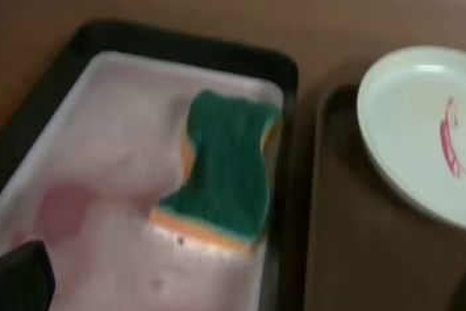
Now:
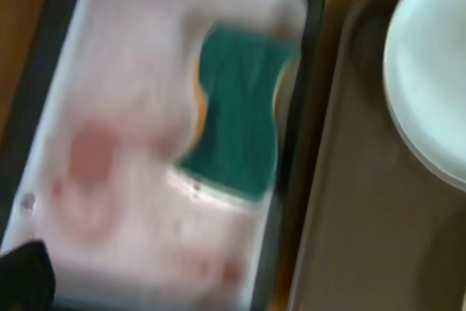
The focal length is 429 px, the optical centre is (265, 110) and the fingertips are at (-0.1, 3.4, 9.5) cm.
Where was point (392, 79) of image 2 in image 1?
[370, 138]
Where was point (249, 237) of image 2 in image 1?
[243, 294]
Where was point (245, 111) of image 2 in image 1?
[234, 155]
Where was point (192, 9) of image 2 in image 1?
[180, 95]
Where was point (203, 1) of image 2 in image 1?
[190, 89]
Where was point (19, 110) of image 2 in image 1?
out of view
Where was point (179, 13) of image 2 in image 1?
[167, 97]
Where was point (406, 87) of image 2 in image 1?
[384, 151]
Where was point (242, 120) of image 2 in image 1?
[231, 162]
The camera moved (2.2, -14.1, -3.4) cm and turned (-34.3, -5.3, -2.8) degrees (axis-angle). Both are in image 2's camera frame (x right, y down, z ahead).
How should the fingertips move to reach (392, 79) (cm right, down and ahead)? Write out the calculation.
Match in image 1: (370, 138)
Lens distortion: small
Corrected for the turn = (370, 138) rotated by (34.3, 5.3, 2.8) degrees = (440, -139)
Shift in y = -139 - 79 = -218 px
Pixels from centre = -139 - 110 = -249 px
Depth = (focal length × move down - pixels from centre × move ahead) / shift = (429 × (-14.1) - (-249) × (-3.4)) / (-218) = (-6048.9 - 846.6) / (-218) = -6895.5 / (-218) = 31.6 cm
Right of the camera = (x - centre x) × depth / focal length = (392 - 265) × 31.6 / 429 = 9.4 cm
Down from the camera = (y - centre y) × depth / focal length = (79 - 110) × 31.6 / 429 = -2.3 cm
From the fingertips = (right, down, depth) - fingertips = (9.4, -2.3, 31.6) - (-0.1, 3.4, 9.5) = (9.5, -5.7, 22.1) cm
Would the fingertips close on that exact spot? no
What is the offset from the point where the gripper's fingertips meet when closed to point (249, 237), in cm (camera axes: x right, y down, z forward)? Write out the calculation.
Match in image 1: (243, 294)
Lens distortion: small
Corrected for the turn = (243, 294) rotated by (34.3, 5.3, 2.8) degrees = (282, 26)
Shift in y = 26 - 237 = -211 px
Pixels from centre = 26 - 110 = -84 px
Depth = (focal length × move down - pixels from centre × move ahead) / shift = (429 × (-14.1) - (-84) × (-3.4)) / (-211) = (-6048.9 - 285.6) / (-211) = -6334.5 / (-211) = 30.0 cm
Right of the camera = (x - centre x) × depth / focal length = (249 - 265) × 30.0 / 429 = -1.1 cm
Down from the camera = (y - centre y) × depth / focal length = (237 - 110) × 30.0 / 429 = 8.9 cm
From the fingertips = (right, down, depth) - fingertips = (-1.1, 8.9, 30.0) - (-0.1, 3.4, 9.5) = (-1.0, 5.5, 20.5) cm
Would the fingertips close on that exact spot? no
